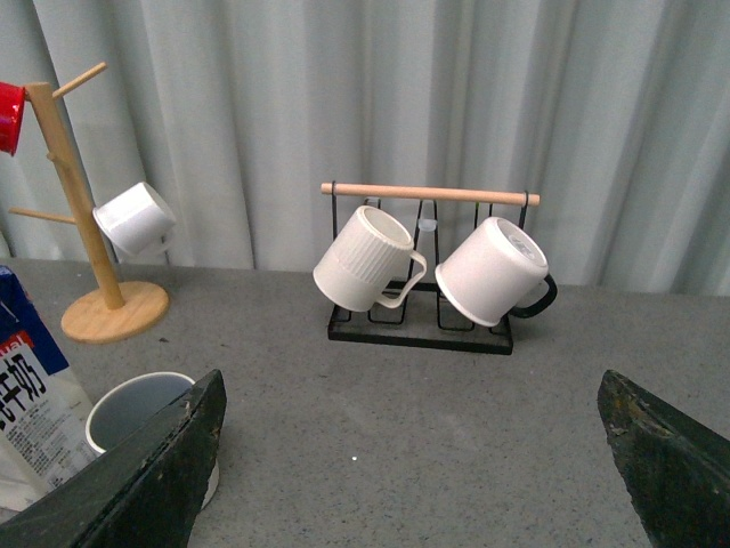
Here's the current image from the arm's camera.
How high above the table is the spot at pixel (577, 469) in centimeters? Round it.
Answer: 0
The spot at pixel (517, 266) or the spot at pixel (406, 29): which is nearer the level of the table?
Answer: spot at pixel (517, 266)
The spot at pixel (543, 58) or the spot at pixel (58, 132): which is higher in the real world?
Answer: spot at pixel (543, 58)
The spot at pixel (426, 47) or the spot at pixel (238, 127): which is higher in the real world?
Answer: spot at pixel (426, 47)
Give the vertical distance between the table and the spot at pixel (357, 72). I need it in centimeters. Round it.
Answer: 28
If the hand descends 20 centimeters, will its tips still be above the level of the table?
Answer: Yep.
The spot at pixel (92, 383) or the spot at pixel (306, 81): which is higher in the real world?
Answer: spot at pixel (306, 81)
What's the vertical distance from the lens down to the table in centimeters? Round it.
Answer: 35
